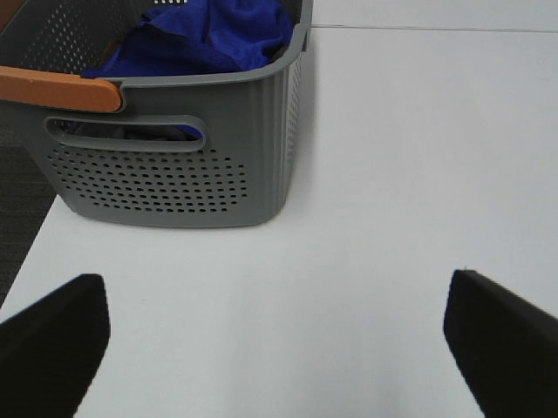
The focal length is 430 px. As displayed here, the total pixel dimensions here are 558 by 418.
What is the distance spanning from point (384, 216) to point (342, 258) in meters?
0.069

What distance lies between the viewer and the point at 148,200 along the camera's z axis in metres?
0.396

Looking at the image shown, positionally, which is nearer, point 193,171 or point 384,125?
point 193,171

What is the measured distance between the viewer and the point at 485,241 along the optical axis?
42.5 cm

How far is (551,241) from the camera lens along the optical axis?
16.71 inches

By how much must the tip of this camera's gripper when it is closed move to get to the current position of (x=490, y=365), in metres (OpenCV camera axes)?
(0.050, 0.009, -0.020)

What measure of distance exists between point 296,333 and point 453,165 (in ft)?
0.884

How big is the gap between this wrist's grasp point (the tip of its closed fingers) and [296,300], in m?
0.275

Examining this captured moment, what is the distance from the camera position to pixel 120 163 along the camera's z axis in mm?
356

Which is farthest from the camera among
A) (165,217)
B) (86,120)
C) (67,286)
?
(165,217)

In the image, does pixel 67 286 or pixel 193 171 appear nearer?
pixel 67 286

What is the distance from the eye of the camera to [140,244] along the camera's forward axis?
427 mm

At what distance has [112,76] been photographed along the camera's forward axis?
1.498 feet

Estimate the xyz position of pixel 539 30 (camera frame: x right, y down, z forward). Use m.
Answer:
(0.406, -0.247, 0.674)

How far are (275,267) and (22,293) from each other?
0.760 ft

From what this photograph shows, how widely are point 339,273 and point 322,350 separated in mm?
74

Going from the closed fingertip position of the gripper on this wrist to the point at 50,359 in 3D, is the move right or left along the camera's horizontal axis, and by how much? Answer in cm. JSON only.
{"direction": "left", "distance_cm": 4.8}

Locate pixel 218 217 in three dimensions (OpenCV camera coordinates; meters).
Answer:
(-0.057, 0.026, 0.416)

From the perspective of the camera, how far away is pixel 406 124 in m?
0.537

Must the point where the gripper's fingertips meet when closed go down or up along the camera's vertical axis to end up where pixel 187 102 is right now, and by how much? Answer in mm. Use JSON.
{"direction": "up", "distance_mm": 93}

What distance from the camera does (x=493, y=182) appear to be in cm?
47.5

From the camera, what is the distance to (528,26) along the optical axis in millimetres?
683

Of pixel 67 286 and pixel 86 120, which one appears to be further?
pixel 86 120

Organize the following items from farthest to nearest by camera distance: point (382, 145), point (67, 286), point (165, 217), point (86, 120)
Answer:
point (382, 145), point (165, 217), point (86, 120), point (67, 286)

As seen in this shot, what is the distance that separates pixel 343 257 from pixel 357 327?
0.070 m

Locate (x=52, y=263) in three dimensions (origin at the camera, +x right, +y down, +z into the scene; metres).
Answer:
(-0.214, 0.070, 0.414)

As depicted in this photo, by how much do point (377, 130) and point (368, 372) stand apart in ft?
0.958
